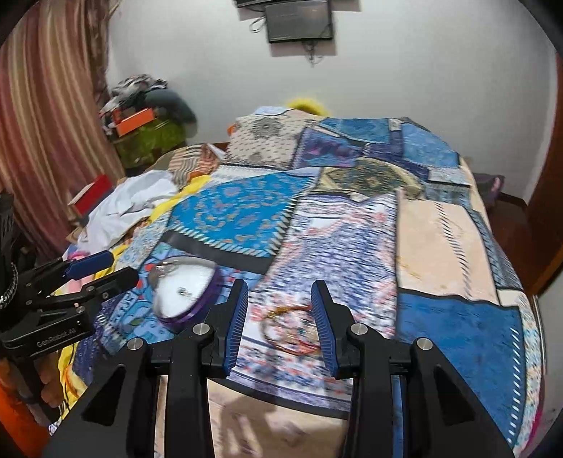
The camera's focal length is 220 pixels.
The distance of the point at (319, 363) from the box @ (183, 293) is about 17 cm.
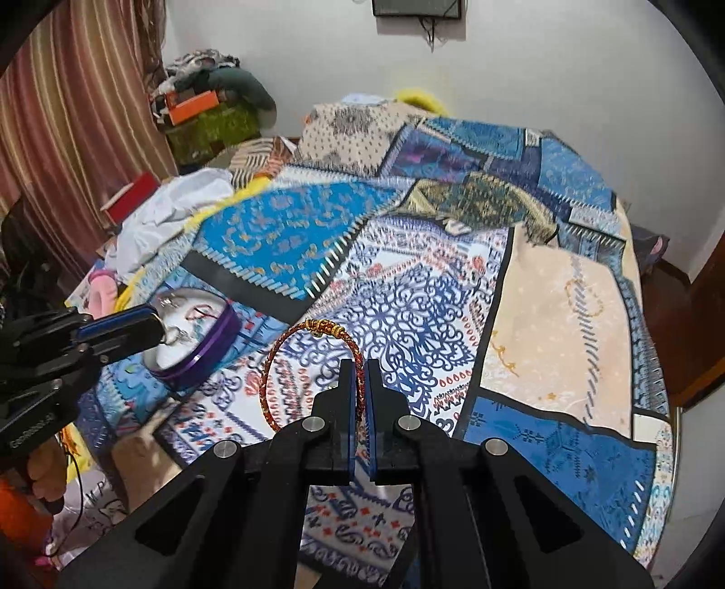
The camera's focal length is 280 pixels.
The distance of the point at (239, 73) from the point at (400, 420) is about 175 cm.
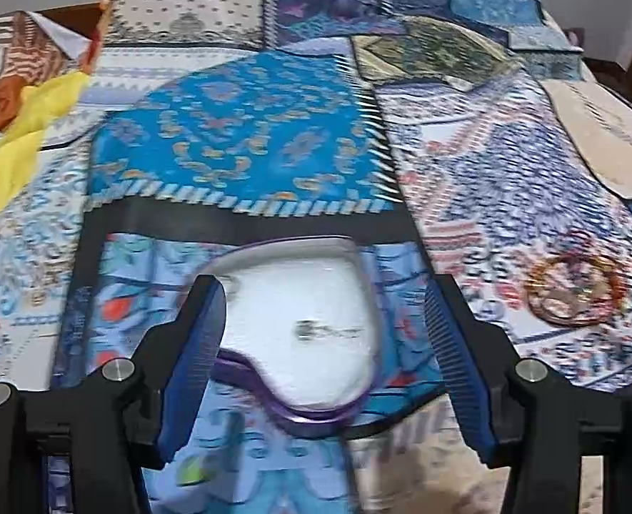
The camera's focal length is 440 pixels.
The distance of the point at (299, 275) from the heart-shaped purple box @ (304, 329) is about 3 cm.
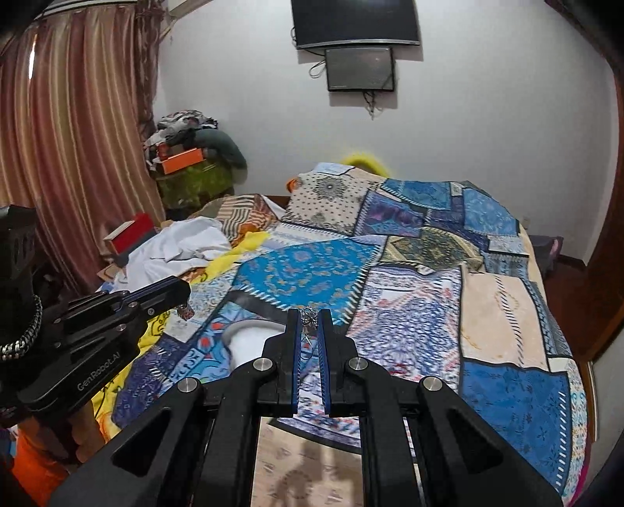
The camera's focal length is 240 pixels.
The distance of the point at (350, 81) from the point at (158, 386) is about 151 cm.
